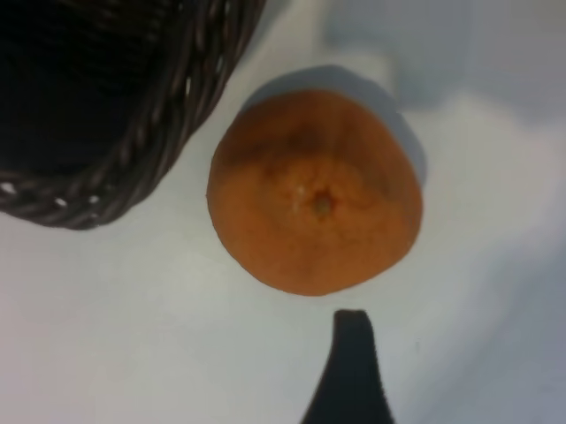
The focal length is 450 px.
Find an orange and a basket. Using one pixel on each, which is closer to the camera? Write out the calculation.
Orange: pixel (315, 202), depth: about 17.5 cm
Basket: pixel (110, 81), depth: about 22.2 cm
Depths: 17.5 < 22.2
Answer: orange
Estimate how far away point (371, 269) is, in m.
0.21
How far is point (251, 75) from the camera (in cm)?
22.4
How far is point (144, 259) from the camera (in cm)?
24.3
